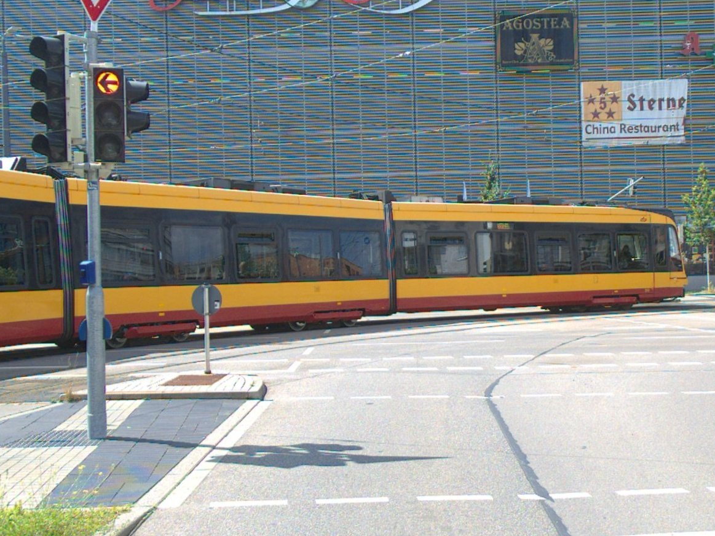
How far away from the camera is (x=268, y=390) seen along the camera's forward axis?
1263cm

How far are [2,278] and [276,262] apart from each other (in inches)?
425

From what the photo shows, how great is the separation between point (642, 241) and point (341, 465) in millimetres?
30149

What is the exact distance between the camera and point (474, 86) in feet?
211

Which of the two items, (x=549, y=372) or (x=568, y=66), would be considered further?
(x=568, y=66)

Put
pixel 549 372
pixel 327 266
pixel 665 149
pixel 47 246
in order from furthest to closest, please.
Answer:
pixel 665 149
pixel 327 266
pixel 47 246
pixel 549 372

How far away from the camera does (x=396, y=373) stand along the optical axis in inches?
563

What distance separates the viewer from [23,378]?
48.4 ft

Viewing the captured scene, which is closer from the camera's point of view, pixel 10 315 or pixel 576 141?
pixel 10 315

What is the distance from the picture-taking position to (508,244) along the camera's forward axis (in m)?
33.4

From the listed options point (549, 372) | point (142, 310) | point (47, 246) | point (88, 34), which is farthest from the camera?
point (142, 310)

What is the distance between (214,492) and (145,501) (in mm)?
528

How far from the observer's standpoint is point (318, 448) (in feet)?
28.2

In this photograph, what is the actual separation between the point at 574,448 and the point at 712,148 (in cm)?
5943

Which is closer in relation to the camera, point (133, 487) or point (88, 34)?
point (133, 487)

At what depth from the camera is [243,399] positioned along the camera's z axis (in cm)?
1169

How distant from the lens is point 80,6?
29.6ft

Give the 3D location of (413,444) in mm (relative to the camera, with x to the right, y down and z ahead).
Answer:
(494, 1483, 8712)

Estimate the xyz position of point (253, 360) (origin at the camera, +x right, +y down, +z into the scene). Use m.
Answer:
(-1.72, 1.47, 16.61)

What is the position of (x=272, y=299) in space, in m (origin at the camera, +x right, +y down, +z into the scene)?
(-2.06, 0.71, 24.18)

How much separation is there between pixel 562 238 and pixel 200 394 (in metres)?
24.6

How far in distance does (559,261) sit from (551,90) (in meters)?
32.8

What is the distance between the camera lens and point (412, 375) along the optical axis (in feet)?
46.3
